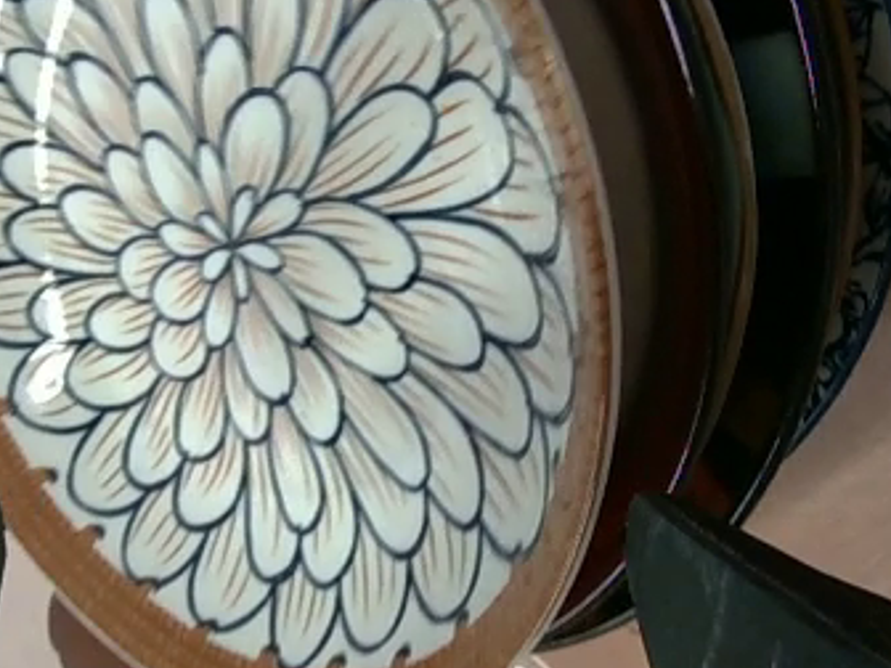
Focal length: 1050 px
The sideways correction needed to align the end effector with the petal plate @ <245, 194> is 1.3 cm to the left.
Along the gripper's pointing direction, the petal plate @ <245, 194> lies ahead of the fingertips by 8.7 cm.
